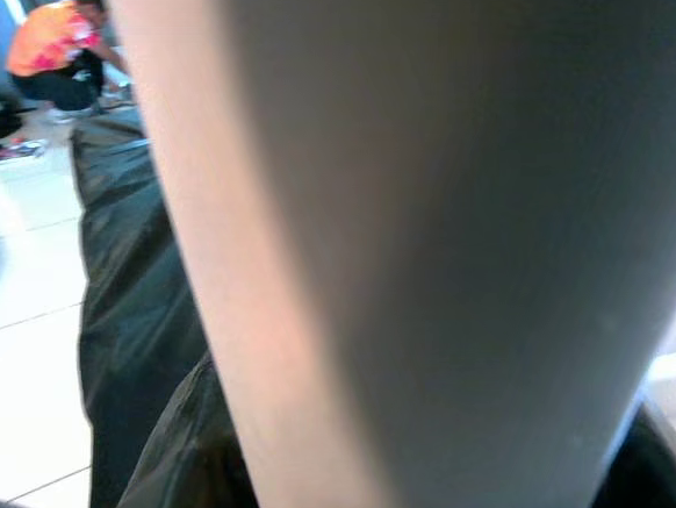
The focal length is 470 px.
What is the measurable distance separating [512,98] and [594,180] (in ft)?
0.040

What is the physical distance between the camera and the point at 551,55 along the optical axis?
4.1 centimetres

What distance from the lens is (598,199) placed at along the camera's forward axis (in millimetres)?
47

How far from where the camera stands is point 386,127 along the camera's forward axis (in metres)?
0.045

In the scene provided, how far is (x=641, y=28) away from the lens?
0.132 feet

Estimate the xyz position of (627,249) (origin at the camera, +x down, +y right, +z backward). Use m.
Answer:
(-0.001, 0.031, -0.049)

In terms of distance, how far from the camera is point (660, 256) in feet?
0.165

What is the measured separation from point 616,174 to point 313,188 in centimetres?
3.0

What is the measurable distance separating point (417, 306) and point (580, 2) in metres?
0.033

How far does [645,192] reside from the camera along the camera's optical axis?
0.153 ft

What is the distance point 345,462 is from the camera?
0.061 m

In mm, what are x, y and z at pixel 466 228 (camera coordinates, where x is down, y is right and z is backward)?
(-3, 13, -48)

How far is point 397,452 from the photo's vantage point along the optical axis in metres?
0.060

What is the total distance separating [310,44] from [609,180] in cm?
3.2

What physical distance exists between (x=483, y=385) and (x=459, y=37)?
3.8 centimetres

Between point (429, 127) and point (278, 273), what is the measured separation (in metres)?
0.023

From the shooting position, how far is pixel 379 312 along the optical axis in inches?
2.06

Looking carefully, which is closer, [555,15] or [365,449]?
[555,15]

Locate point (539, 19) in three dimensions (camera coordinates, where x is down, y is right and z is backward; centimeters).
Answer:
(-2.1, 1.8, -4.0)
